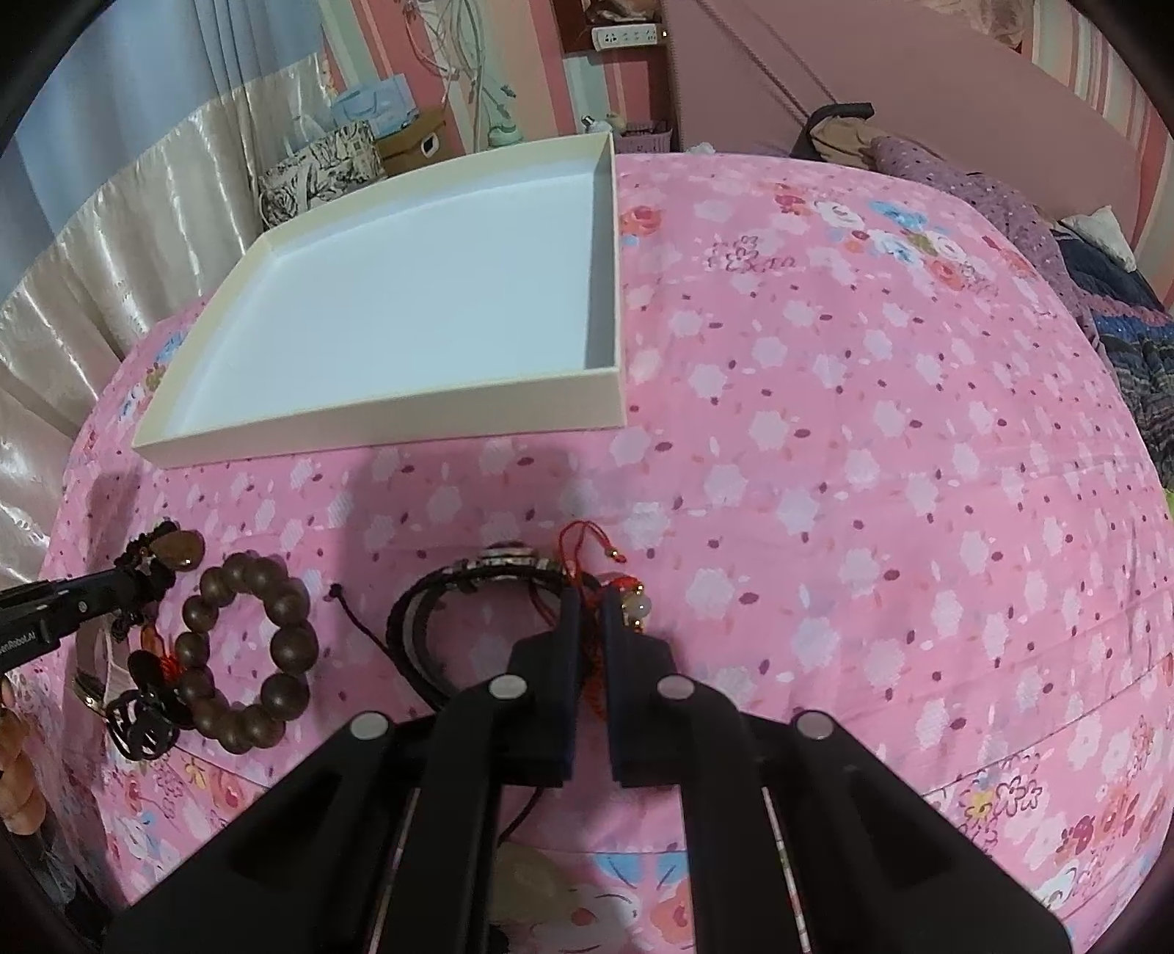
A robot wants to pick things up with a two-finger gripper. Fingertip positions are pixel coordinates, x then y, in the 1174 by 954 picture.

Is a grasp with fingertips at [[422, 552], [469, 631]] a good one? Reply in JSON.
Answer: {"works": true}

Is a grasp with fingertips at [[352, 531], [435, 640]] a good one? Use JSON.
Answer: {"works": false, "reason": "slips"}

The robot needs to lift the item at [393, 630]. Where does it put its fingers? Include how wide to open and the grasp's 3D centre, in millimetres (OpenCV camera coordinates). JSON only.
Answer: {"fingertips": [[426, 538], [469, 662]], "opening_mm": 49, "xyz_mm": [-49, 40, 146]}

